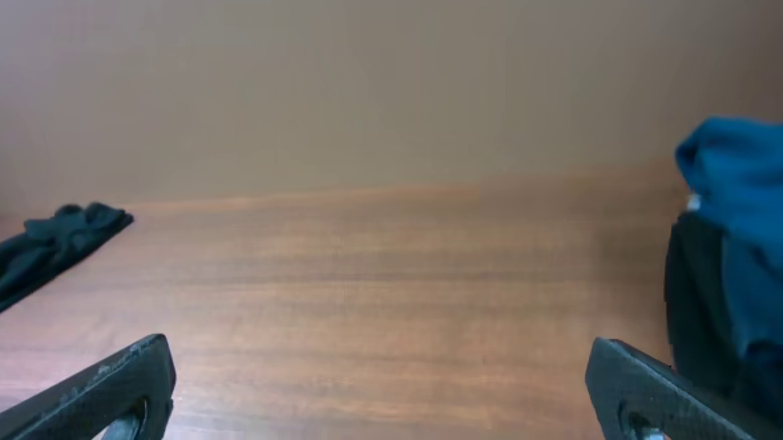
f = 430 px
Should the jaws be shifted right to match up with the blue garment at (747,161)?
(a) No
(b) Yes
b
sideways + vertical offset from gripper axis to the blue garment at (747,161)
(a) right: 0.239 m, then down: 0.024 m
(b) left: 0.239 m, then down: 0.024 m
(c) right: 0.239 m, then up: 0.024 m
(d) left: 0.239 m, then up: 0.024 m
a
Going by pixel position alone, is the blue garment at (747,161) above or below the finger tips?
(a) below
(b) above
b
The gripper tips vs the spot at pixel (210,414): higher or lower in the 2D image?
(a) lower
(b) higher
b
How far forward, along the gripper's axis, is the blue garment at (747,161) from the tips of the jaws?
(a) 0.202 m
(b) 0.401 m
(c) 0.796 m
a
